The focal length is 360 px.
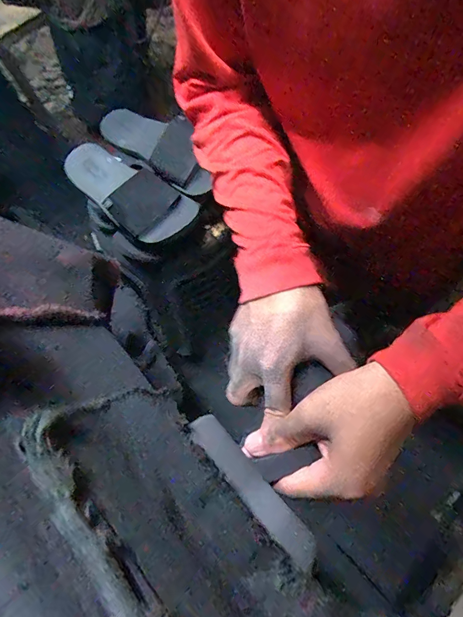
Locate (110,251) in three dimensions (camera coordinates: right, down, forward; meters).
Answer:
(-0.229, -0.108, 0.682)

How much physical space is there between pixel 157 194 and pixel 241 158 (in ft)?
1.06

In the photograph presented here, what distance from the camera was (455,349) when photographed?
0.24m

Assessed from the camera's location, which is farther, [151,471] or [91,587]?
[151,471]

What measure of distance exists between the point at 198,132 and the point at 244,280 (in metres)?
0.15

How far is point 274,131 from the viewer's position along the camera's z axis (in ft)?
1.06

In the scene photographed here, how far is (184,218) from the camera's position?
2.112 feet

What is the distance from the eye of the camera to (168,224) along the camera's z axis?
0.63 meters

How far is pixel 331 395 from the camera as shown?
24.8 cm

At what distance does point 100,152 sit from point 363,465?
2.247ft

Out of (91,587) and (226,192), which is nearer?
(91,587)

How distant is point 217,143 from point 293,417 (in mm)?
250

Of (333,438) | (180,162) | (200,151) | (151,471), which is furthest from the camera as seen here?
(180,162)

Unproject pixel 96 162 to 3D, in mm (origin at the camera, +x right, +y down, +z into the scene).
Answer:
(-256, -277, 674)

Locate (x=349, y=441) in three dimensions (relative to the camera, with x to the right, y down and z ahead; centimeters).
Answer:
(7.5, 8.3, 23.3)

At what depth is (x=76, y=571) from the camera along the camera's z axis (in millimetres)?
120

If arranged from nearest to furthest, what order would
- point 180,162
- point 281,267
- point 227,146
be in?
point 281,267
point 227,146
point 180,162

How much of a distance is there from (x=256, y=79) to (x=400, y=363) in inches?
10.34

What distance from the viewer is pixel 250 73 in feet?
0.99

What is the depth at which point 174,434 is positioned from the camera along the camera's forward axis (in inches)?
8.07

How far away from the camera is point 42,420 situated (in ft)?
0.49

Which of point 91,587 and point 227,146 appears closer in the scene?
point 91,587

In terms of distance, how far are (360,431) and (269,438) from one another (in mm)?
66
